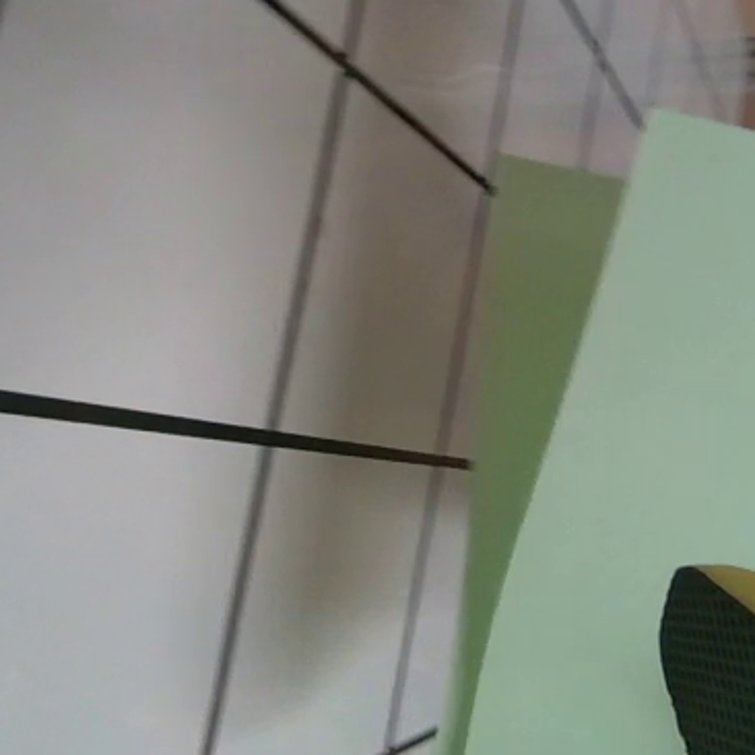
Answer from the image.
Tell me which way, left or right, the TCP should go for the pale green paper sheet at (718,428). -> That's right.
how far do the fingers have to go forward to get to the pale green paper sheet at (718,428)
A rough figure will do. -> About 7 centimetres, forward only.
